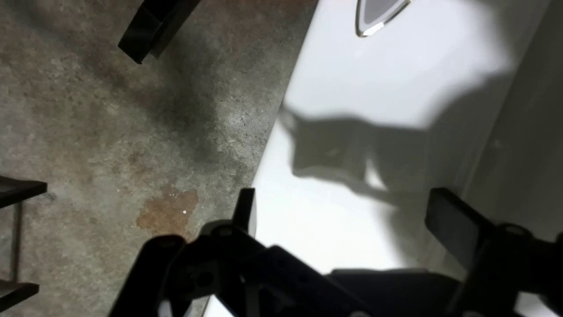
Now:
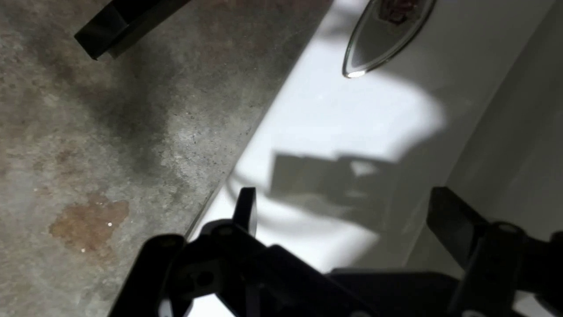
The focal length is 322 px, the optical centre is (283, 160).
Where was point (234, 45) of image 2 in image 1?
[264, 18]
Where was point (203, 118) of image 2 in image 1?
[248, 99]
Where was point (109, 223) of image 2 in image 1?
[184, 211]
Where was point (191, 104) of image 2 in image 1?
[234, 87]
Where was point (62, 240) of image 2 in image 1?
[148, 230]
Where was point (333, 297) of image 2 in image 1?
on the gripper
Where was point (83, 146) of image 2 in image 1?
[148, 146]
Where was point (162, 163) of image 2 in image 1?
[218, 149]
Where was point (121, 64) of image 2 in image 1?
[163, 62]
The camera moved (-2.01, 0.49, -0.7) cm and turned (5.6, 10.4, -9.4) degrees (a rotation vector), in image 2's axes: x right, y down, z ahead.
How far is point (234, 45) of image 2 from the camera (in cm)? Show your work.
Same point in image 1: (264, 18)
Lens distortion: small
Corrected for the turn = (264, 18) rotated by (-5.6, -10.4, 9.4) degrees = (227, 46)
Parallax in x = 227 - 234 = -7 px, too small to triangulate
Depth by eye: about 101.9 cm
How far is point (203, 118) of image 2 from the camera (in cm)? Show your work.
Same point in image 1: (248, 99)
Lens distortion: small
Corrected for the turn = (248, 99) rotated by (-5.6, -10.4, 9.4) degrees = (196, 120)
Parallax in x = 196 - 203 = -7 px, too small to triangulate
Depth by eye: about 103.3 cm
